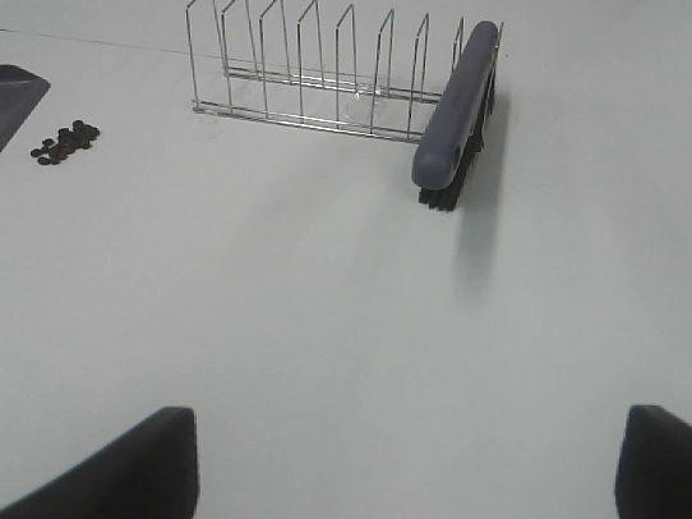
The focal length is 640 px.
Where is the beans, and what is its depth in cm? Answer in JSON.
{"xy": [64, 142], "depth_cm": 59.3}
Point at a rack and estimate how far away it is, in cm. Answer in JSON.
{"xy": [321, 70], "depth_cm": 72.3}
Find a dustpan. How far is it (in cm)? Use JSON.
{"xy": [15, 96], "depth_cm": 63.7}
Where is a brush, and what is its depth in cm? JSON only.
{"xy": [456, 108], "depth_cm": 46.0}
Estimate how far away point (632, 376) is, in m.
0.451
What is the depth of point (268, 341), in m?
0.451
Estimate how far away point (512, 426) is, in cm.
41.7
